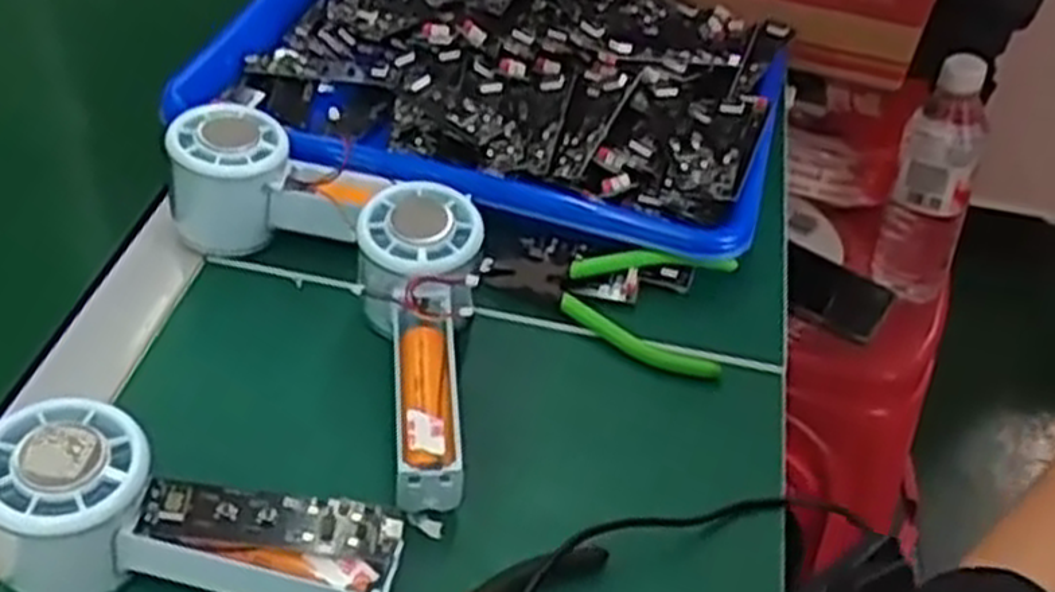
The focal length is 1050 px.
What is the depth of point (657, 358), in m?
0.521
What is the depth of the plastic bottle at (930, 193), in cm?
86.5
